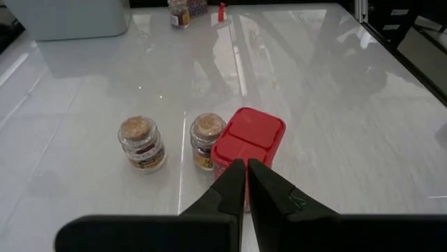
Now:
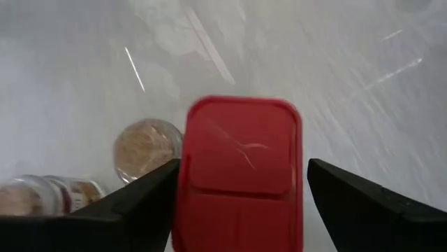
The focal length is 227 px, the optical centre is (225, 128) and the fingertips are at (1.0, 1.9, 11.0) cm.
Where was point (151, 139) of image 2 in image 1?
[214, 120]
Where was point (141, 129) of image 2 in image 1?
[211, 115]
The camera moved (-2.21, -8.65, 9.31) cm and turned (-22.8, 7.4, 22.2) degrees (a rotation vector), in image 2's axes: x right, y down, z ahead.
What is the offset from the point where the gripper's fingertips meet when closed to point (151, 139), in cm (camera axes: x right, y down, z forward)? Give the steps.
Same point in image 1: (214, 120)
Lens distortion: small
Without the rotation = (214, 120) rotated by (22.8, -7.4, -22.2) degrees = (161, 36)
Disparity in y = 36 - 139 = -103 px
Pixels from centre = 36 - 128 = -92 px
Depth = (focal length * move down - pixels from centre * move ahead) / disparity = (227 * (-8.65) - (-92) * 9.31) / (-103) = (-1963.55 - (-856.52)) / (-103) = -1107.03 / (-103) = 10.7 cm
Right of the camera = (x - centre x) * depth / focal length = (151 - 225) * 10.7 / 227 = -3.5 cm
Down from the camera = (y - centre y) * depth / focal length = (139 - 128) * 10.7 / 227 = 0.5 cm
From the fingertips = (right, down, depth) - fingertips = (-3.5, 0.5, 10.7) - (1.0, 1.9, 11.0) = (-4.5, -1.4, -0.3) cm
Is that point where the fingertips would close? maybe
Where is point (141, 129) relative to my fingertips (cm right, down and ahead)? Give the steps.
Same point in image 1: (211, 115)
Lens distortion: small
Without the rotation = (211, 115) rotated by (22.8, -7.4, -22.2) degrees = (155, 32)
Disparity in y = 32 - 129 = -97 px
Pixels from centre = 32 - 128 = -96 px
Depth = (focal length * move down - pixels from centre * move ahead) / disparity = (227 * (-8.65) - (-96) * 9.31) / (-97) = (-1963.55 - (-893.76)) / (-97) = -1069.79 / (-97) = 11.0 cm
Right of the camera = (x - centre x) * depth / focal length = (141 - 225) * 11.0 / 227 = -4.1 cm
Down from the camera = (y - centre y) * depth / focal length = (129 - 128) * 11.0 / 227 = 0.0 cm
From the fingertips = (right, down, depth) - fingertips = (-4.1, 0.0, 11.0) - (1.0, 1.9, 11.0) = (-5.1, -1.9, 0.0) cm
Is that point where the fingertips would close? no
